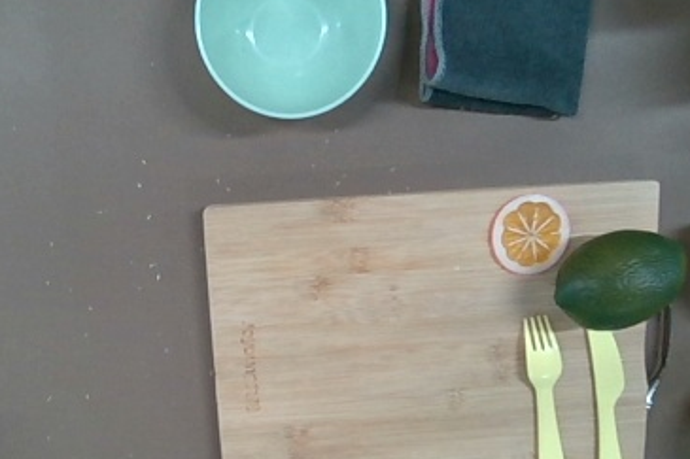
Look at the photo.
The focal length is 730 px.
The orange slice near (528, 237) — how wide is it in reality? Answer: The orange slice near (528, 237): about 5.8cm.
